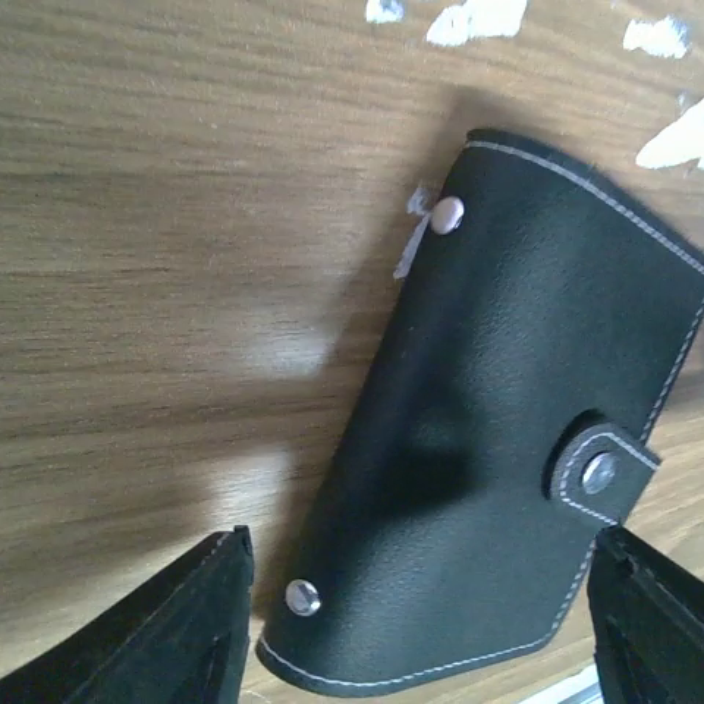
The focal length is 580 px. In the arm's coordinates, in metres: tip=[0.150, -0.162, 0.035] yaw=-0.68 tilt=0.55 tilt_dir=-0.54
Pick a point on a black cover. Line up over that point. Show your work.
Black cover: pixel (544, 321)
Where the gripper would land: (388, 530)
Error right in the image ≈ 0.031 m
Error up in the image ≈ 0.034 m
Image right, in the arm's axes = (cos(yaw), sin(yaw)) = (cos(-0.68), sin(-0.68)) = (0.778, -0.629)
Image up, in the arm's axes = (-sin(yaw), cos(yaw)) = (0.629, 0.778)
Move = error right × image right + error up × image up = 0.031 × (0.778, -0.629) + 0.034 × (0.629, 0.778) = (0.046, 0.007) m
Target = tip + move = (0.150, -0.162) + (0.046, 0.007) = (0.196, -0.155) m
Distance to move = √(0.046² + 0.007²) = 0.047 m
Lined up to begin with (within 0.02 m)? 0.047 ≥ 0.02, so no
